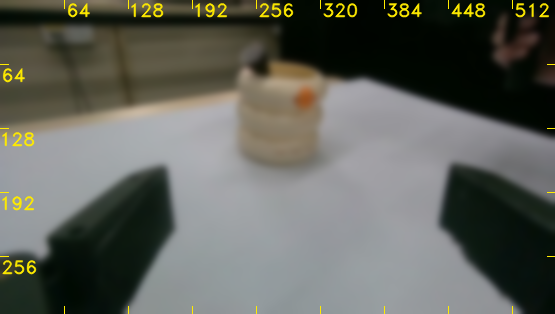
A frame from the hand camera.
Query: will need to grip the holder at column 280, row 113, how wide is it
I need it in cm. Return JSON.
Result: {"estimate_cm": 9.6}
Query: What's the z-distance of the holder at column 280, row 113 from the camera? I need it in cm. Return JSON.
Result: {"estimate_cm": 29.8}
